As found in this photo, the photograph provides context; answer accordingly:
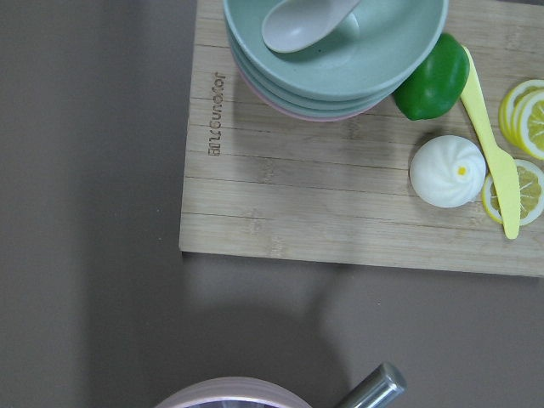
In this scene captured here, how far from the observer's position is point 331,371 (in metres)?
0.359

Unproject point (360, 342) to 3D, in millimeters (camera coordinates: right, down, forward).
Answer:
(80, 127, 359)

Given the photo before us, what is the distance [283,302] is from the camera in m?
0.356

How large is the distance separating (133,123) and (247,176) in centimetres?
11.2

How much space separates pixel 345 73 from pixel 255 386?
0.756 feet

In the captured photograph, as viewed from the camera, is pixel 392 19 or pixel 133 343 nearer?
pixel 392 19

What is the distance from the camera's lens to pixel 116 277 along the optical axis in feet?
1.152

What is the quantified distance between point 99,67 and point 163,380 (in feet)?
0.933

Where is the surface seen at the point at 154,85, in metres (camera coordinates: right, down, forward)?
(-0.104, -0.103, 0.345)

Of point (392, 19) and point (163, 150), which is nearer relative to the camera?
point (392, 19)

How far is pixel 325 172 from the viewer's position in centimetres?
33.9

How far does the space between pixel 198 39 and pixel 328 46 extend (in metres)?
0.116

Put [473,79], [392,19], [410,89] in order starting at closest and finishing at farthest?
[392,19]
[410,89]
[473,79]

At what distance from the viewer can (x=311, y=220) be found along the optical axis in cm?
34.0

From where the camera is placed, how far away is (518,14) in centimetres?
34.3

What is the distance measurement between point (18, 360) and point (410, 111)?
1.319ft

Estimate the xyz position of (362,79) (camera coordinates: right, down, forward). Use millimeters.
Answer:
(60, -82, 262)

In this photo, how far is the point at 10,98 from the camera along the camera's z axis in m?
0.343

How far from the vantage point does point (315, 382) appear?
1.180ft

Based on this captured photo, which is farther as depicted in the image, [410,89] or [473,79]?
[473,79]

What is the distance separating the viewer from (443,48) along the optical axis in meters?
0.293

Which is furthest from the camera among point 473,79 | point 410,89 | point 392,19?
point 473,79

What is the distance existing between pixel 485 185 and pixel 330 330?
7.37 inches
